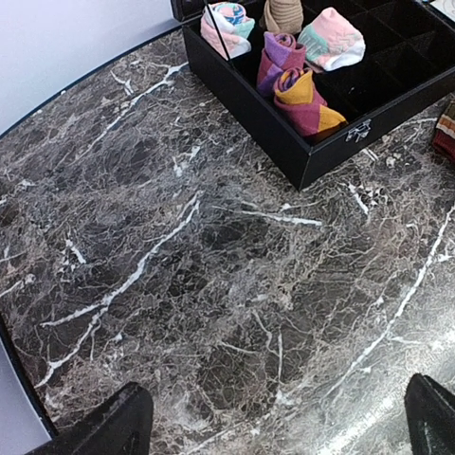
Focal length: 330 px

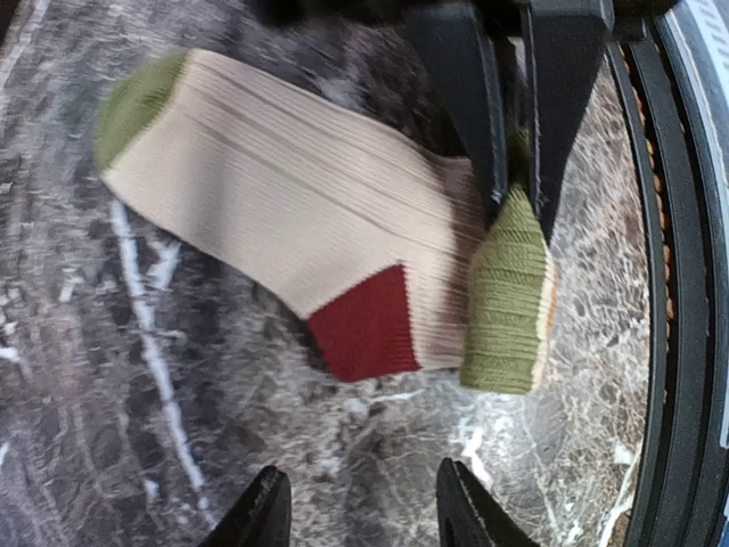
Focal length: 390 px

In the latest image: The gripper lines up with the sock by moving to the right.
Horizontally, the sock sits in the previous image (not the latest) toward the right.
